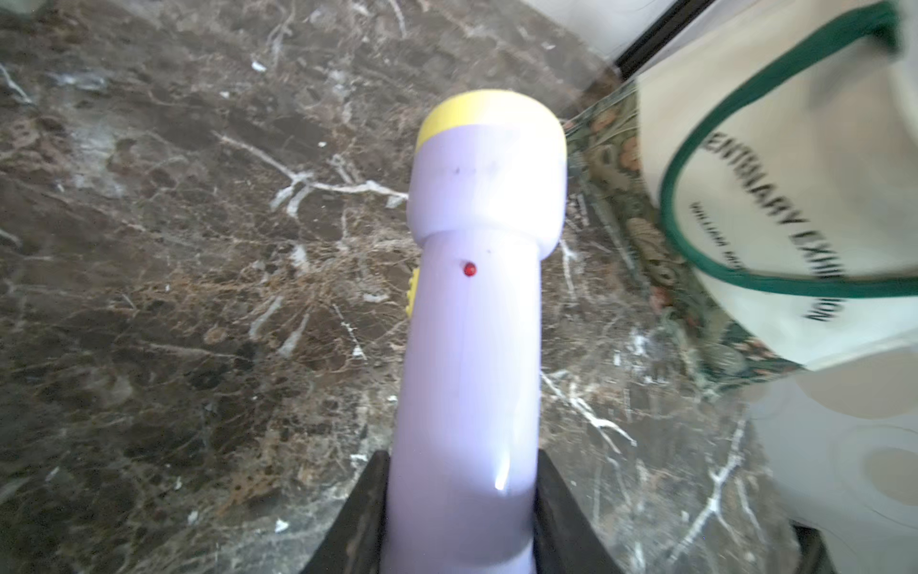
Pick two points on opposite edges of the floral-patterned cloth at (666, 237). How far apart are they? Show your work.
Physical size ≈ 32.7 cm
Endpoints: (590, 107), (752, 383)
Size in pixels = sqrt((752 - 590)^2 + (383 - 107)^2) = 320 px
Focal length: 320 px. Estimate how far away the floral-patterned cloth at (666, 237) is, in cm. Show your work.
Depth = focal length * physical size / size in pixels = 320 * 32.7 / 320 = 32.7 cm
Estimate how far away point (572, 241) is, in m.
0.325
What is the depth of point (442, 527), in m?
0.065
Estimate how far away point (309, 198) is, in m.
0.192
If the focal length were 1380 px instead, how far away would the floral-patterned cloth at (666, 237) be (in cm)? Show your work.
Depth = focal length * physical size / size in pixels = 1380 * 32.7 / 320 = 141.0 cm
